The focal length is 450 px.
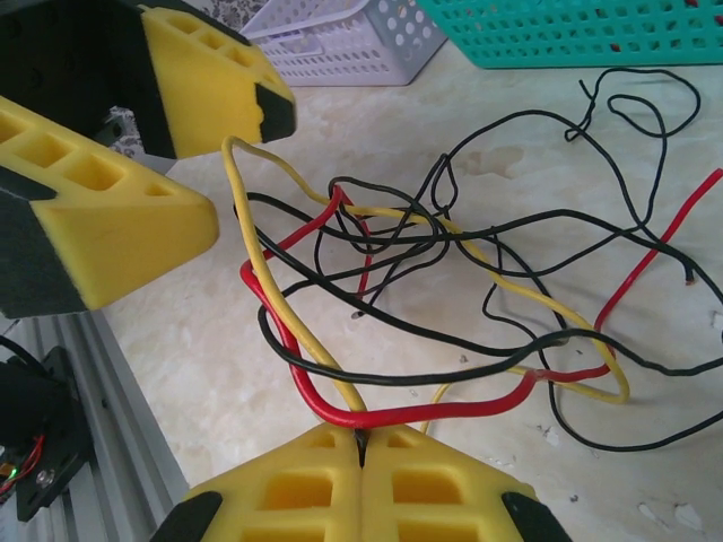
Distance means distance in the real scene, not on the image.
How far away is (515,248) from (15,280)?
8.42 inches

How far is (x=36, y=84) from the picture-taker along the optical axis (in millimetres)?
143

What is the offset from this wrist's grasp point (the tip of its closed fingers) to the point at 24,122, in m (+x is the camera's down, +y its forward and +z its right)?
(-0.072, 0.011, -0.081)

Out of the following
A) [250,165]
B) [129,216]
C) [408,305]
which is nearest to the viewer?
[129,216]

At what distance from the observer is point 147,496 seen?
28.7 centimetres

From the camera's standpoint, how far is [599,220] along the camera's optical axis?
0.216 m

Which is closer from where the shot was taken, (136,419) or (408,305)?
(408,305)

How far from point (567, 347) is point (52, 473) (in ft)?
1.263

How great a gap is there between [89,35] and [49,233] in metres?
0.105

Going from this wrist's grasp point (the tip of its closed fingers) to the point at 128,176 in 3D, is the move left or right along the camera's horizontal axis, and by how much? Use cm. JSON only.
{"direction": "left", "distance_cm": 5.8}

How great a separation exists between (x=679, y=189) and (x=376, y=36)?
25.7 cm

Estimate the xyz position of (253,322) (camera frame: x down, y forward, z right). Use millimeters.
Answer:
(34, 328, -80)

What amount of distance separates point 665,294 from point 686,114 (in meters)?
0.109

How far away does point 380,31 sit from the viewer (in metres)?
0.360

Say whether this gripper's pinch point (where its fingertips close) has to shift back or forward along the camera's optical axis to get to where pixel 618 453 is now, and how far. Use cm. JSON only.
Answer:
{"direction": "forward", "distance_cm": 7.0}

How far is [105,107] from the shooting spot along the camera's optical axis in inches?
6.93

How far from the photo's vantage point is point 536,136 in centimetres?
27.8

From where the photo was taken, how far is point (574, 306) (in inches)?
8.03

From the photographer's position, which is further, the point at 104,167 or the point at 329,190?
the point at 329,190

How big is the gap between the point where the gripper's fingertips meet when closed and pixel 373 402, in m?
0.144

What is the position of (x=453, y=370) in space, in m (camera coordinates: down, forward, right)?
(0.047, 0.219, 0.045)

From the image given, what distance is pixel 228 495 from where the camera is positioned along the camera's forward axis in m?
0.064

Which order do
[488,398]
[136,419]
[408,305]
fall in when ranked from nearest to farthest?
[488,398]
[408,305]
[136,419]

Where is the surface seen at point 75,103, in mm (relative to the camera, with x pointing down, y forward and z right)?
(-63, 160, -105)

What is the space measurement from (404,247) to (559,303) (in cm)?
11.0

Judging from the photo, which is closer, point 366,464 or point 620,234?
point 366,464

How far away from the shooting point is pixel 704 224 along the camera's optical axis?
19.3 cm
